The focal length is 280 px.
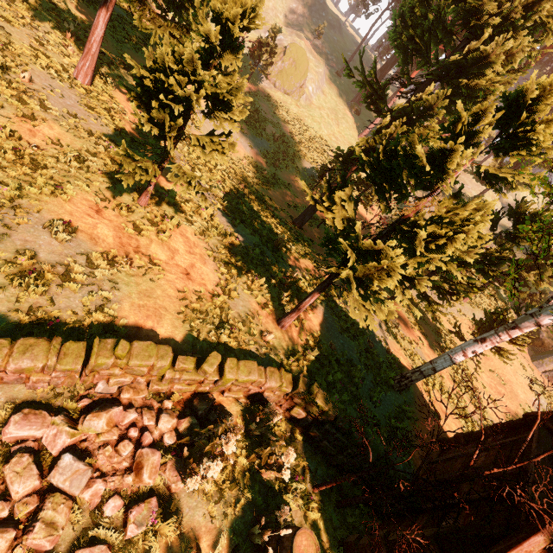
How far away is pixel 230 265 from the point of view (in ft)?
32.8

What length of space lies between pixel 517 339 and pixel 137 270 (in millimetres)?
20277

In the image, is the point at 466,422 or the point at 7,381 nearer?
the point at 7,381

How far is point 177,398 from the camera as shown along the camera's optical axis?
19.2ft

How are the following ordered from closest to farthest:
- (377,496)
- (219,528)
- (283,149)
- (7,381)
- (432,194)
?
(7,381) < (219,528) < (377,496) < (432,194) < (283,149)

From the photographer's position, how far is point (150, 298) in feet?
23.1

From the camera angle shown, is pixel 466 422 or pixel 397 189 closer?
pixel 397 189

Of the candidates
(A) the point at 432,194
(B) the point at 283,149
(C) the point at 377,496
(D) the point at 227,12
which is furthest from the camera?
(B) the point at 283,149

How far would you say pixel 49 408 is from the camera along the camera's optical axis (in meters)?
4.52

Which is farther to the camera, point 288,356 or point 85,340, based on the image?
point 288,356

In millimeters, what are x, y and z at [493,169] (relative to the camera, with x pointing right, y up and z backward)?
(4974, 2442, -6328)

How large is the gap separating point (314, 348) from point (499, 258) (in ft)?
35.1

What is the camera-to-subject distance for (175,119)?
25.3 ft

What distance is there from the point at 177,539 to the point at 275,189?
20.9 m

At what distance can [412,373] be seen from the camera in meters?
11.5

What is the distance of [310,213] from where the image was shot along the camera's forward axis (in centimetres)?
1877

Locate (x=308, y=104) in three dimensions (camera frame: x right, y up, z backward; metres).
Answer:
(4.41, 23.34, -37.62)

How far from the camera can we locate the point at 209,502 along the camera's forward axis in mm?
5133

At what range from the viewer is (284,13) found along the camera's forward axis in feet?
173

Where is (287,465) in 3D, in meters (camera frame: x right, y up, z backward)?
(0.22, -3.80, -5.57)

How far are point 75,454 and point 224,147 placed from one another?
792 cm

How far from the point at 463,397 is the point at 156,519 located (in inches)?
719

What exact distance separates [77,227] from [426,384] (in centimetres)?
1621
